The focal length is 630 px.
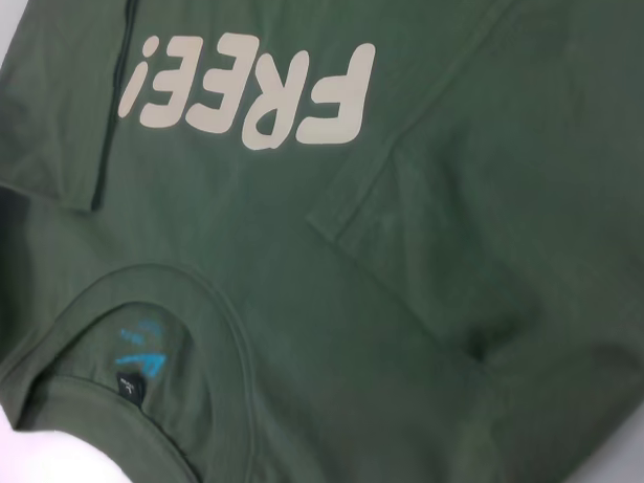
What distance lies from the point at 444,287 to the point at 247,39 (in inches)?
7.04

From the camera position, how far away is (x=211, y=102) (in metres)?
0.336

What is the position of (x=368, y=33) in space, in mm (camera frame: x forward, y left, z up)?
(286, -21, 94)

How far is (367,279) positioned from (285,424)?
68 millimetres

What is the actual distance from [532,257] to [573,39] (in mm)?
81

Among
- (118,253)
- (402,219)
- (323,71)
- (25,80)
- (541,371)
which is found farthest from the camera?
(25,80)

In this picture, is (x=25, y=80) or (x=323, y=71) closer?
(x=323, y=71)

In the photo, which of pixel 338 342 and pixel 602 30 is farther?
pixel 338 342

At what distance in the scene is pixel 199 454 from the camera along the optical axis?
0.282m

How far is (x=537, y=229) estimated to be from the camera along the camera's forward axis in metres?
0.218

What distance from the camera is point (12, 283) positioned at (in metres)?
0.393

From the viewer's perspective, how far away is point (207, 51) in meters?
0.349

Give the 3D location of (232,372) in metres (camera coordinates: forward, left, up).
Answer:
(0.280, 0.039, -0.058)

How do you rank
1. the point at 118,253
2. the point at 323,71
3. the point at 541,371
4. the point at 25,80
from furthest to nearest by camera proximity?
the point at 25,80 > the point at 118,253 > the point at 323,71 > the point at 541,371

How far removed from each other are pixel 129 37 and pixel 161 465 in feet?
0.835

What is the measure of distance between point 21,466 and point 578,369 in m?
0.301

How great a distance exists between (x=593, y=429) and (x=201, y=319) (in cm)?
17.4

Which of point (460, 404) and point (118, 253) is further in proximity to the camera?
point (118, 253)

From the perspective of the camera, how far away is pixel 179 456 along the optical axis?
0.287 metres

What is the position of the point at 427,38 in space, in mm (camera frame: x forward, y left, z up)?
(267, -44, 85)

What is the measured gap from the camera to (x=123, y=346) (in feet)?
1.066

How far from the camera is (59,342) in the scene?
1.161 ft

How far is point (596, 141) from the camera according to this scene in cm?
21.4
